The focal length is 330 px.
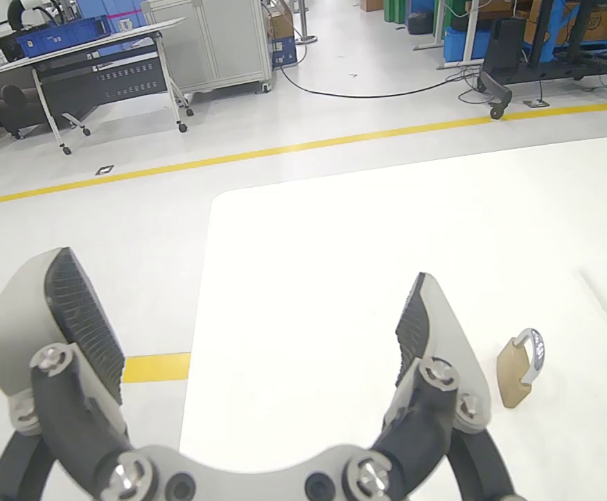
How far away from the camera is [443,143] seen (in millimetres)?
1990

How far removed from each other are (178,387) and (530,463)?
104.2 centimetres

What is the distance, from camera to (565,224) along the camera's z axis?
40.5 cm

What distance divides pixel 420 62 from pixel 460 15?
451 millimetres

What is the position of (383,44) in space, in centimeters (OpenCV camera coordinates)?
(81.3, -210.3, 350.2)

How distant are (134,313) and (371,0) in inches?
212.55

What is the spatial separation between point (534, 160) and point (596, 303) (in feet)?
0.822

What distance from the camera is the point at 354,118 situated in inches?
92.30

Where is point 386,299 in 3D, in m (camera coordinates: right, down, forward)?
(0.085, 0.050, 0.351)

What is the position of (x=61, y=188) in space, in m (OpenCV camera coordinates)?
(-1.727, -0.454, 2.153)

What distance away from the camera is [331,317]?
0.340 m

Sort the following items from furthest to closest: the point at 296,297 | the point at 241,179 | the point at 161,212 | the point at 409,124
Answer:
the point at 409,124 → the point at 241,179 → the point at 161,212 → the point at 296,297

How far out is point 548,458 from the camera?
243 mm

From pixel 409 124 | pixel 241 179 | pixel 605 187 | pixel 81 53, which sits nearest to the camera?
pixel 605 187

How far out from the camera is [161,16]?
102.28 inches

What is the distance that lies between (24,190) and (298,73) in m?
2.590

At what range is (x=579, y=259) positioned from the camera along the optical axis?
1.207 ft

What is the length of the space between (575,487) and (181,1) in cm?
339.0

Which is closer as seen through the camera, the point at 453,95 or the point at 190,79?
the point at 453,95

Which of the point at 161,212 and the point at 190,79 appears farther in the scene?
the point at 190,79

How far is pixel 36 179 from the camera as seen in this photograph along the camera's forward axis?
7.553 feet

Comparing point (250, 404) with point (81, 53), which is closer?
point (250, 404)

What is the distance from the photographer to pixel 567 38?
2359 millimetres
